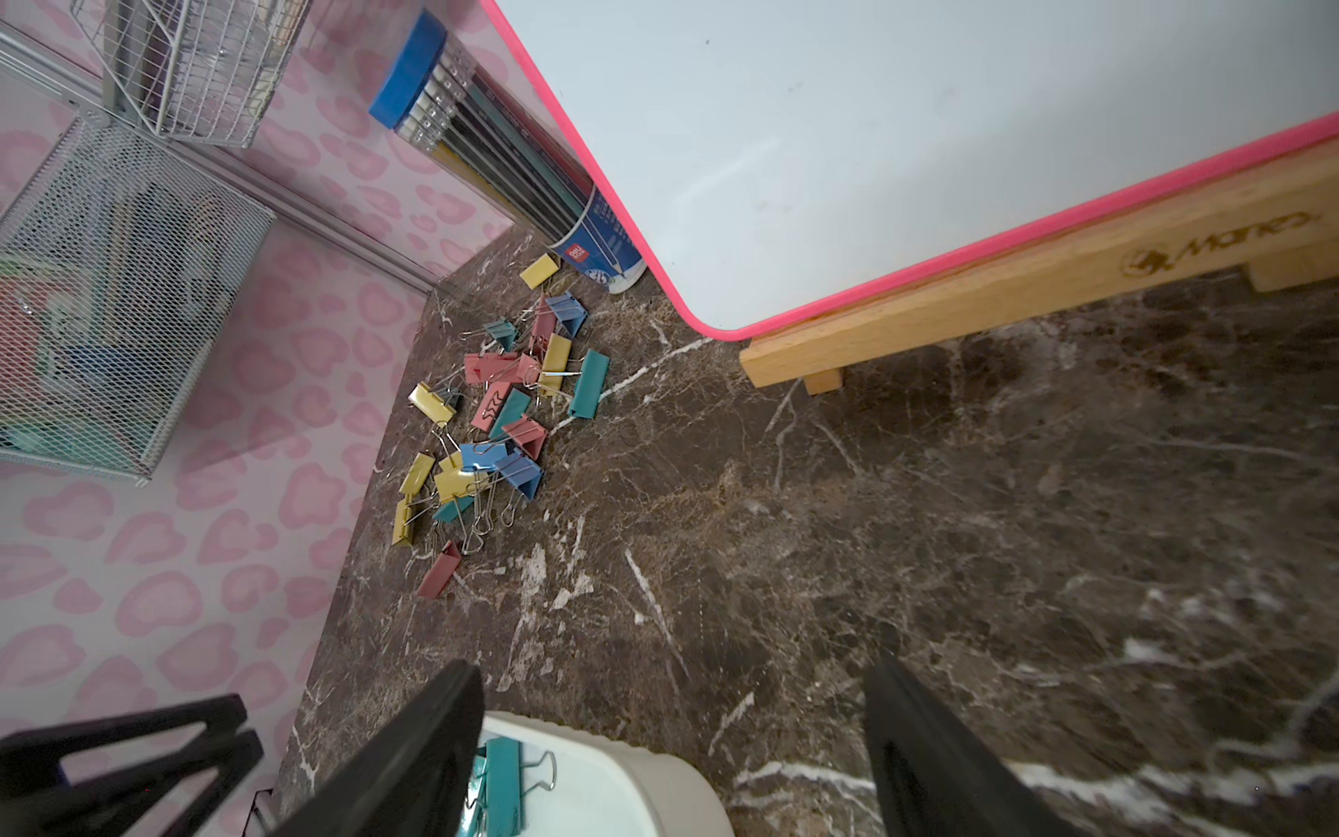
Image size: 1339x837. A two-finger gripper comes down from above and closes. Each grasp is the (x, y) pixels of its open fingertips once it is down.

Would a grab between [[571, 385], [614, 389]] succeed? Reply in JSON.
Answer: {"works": true}

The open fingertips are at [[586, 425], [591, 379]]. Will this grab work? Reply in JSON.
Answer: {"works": false, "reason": "finger_hits_object"}

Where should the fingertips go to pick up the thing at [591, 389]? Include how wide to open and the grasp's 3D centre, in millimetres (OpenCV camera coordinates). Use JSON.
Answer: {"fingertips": [[580, 427], [607, 347]], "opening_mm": 67, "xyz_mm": [-58, -26, 389]}

